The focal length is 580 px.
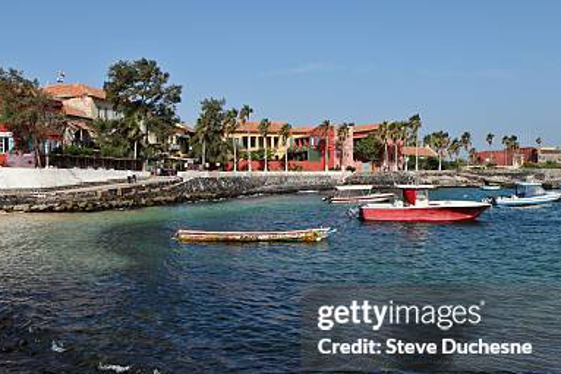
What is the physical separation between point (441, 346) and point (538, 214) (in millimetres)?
49649

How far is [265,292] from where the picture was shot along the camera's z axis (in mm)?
22624

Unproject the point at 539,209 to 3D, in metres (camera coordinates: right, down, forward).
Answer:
(29.08, 2.64, 68.52)

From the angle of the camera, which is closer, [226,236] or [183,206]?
[226,236]

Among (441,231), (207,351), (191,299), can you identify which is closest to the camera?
(207,351)

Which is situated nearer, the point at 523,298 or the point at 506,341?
the point at 506,341

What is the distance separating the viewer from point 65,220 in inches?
1865

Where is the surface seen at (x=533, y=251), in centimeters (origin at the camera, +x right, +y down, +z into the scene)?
(1467, 383, 3514)

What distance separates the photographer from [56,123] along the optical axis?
7265 cm

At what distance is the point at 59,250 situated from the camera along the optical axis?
32.3 m

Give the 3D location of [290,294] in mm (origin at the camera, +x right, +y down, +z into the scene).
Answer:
(386, 4221, 22584)

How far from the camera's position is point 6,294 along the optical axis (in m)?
21.1

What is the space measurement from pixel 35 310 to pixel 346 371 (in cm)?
1110

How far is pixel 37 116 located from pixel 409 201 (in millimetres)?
44583

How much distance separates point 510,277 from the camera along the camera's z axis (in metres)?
26.4

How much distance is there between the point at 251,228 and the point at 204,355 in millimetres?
32938

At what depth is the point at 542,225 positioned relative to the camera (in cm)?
5114

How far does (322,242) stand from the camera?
37.6 metres

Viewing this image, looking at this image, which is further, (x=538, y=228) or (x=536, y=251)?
(x=538, y=228)

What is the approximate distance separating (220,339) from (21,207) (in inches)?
1795

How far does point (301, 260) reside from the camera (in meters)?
30.5

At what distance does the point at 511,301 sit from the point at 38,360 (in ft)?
53.8

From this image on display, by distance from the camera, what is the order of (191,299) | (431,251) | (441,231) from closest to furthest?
(191,299)
(431,251)
(441,231)
